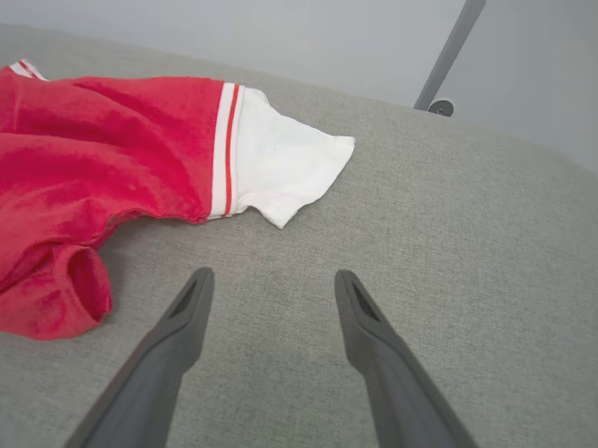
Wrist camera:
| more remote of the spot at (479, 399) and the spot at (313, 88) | the spot at (313, 88) |
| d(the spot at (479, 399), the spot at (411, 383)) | 17 cm |
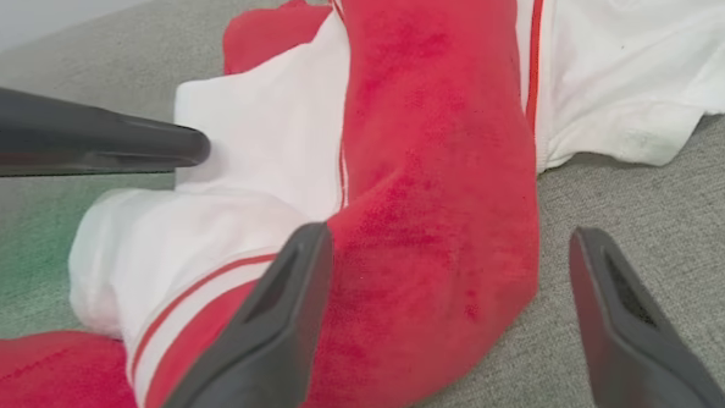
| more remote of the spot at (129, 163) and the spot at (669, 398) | the spot at (129, 163) |
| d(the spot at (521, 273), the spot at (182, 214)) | 9 cm |
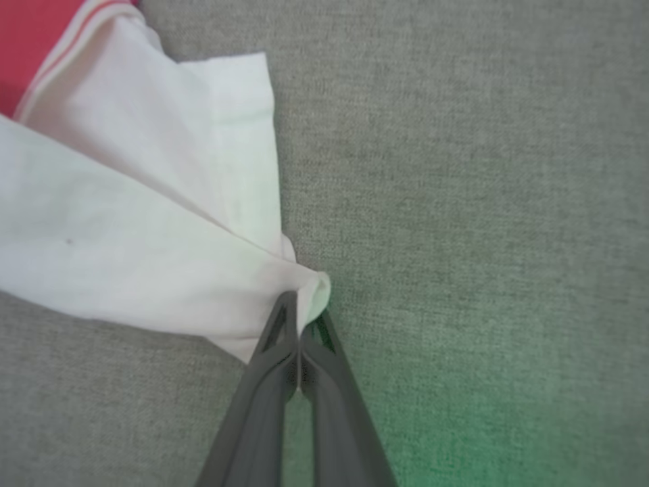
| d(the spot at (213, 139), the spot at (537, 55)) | 11 cm |
